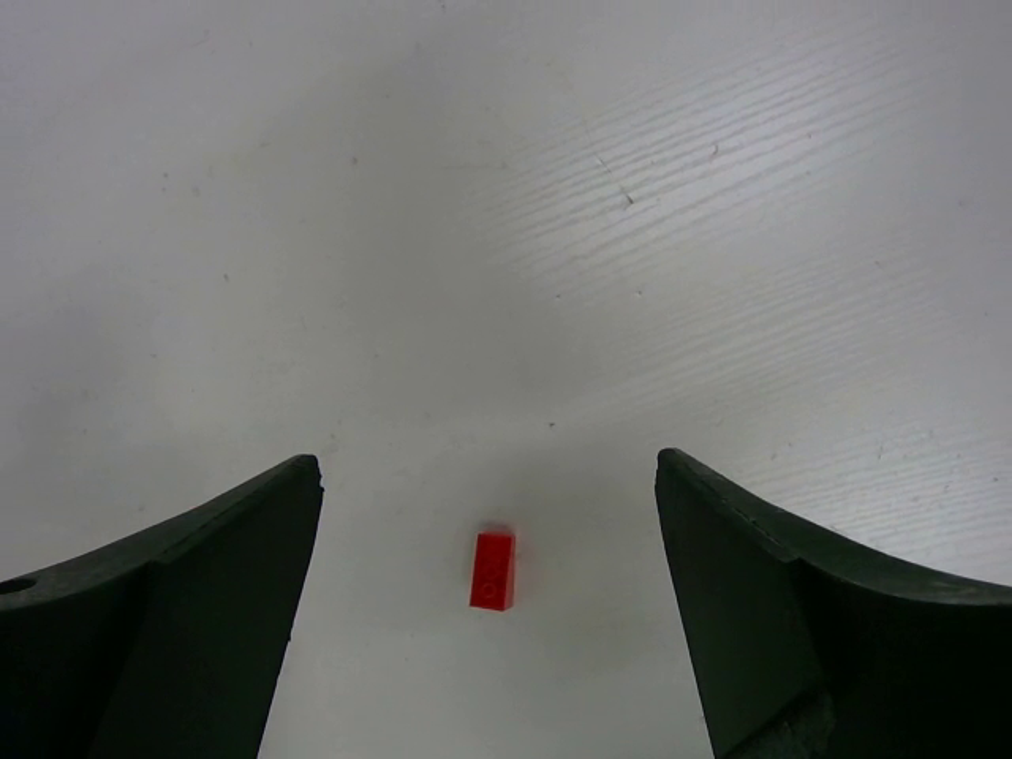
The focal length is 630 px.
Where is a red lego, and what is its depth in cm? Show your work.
Pixel: (497, 546)
Opposite edges: (490, 610), (498, 531)
Size in the image = √((498 - 490)² + (610 - 531)²) = 79 px
Actual size ≈ 3.4 cm
Distance = focal length × actual size / size in the image = 630 × 3.4 / 79 = 27.1 cm
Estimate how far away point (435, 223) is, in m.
0.274
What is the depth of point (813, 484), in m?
0.252
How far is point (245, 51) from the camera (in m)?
0.284
